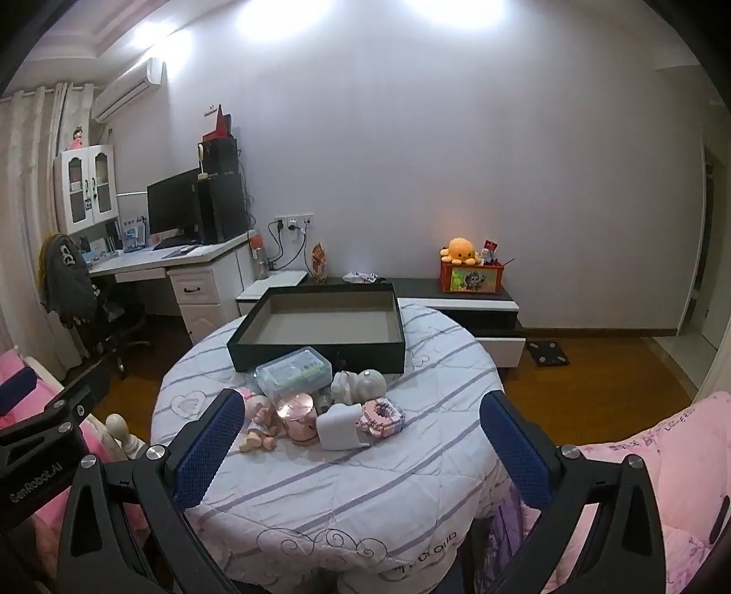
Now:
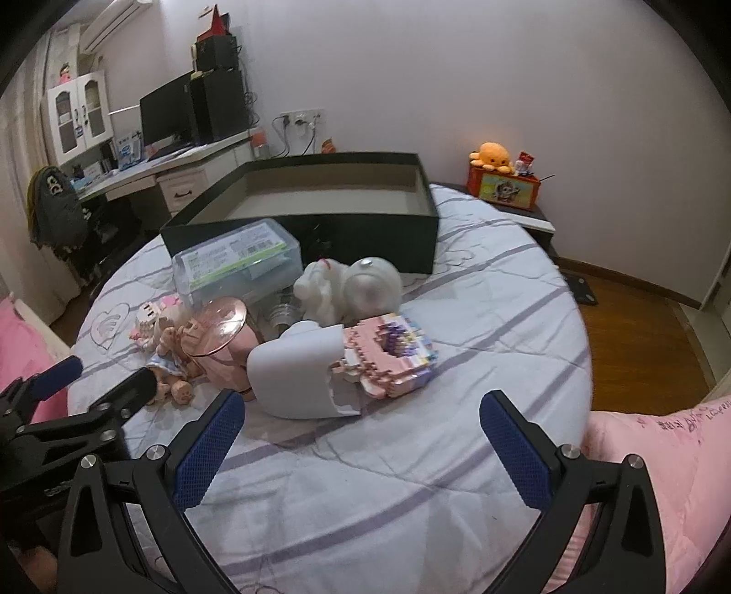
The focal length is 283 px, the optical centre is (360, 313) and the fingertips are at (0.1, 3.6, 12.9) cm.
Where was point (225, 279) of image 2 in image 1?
[294, 384]
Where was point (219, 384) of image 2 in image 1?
[295, 437]
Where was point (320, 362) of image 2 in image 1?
[351, 422]
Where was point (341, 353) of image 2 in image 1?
[360, 417]
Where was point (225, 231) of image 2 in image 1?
[284, 353]
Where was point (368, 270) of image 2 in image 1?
[368, 377]
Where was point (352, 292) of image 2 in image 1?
[360, 388]
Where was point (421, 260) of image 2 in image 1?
[397, 365]
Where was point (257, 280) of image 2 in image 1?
[310, 383]
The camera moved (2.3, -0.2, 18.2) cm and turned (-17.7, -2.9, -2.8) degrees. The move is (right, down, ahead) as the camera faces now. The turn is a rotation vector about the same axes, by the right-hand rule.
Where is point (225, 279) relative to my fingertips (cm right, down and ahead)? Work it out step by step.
In image 1: (294, 384)
Lens distortion: too large to triangulate
Depth ≈ 16.1 cm
Right of the camera ≈ -8.4 cm
Down from the camera ≈ -2.1 cm
Offset = (right, down, depth) - fingertips = (-8.4, -2.1, 16.1) - (0.1, 3.6, 12.9) = (-8.5, -5.7, 3.2) cm
Between the fingers? no
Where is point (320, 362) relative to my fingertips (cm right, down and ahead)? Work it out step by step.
In image 1: (351, 422)
Lens distortion: small
Without the rotation = (351, 422) rotated by (17.7, 2.9, 2.8) degrees = (363, 329)
Disparity in x = 363 - 320 = 43 px
Pixels from centre = 363 - 360 = 3 px
Depth = (focal length × move right - pixels from centre × move ahead) / disparity = (283 × 2.3 - 3 × 18.2) / 43 = (650.9 - 54.6) / 43 = 596.3 / 43 = 13.9 cm
Right of the camera = (x - centre x) × depth / focal length = (320 - 360) × 13.9 / 283 = -2.0 cm
Down from the camera = (y - centre y) × depth / focal length = (362 - 313) × 13.9 / 283 = 2.4 cm
Offset = (right, down, depth) - fingertips = (-2.0, 2.4, 13.9) - (0.1, 3.6, 12.9) = (-2.1, -1.2, 1.0) cm
Between the fingers? maybe
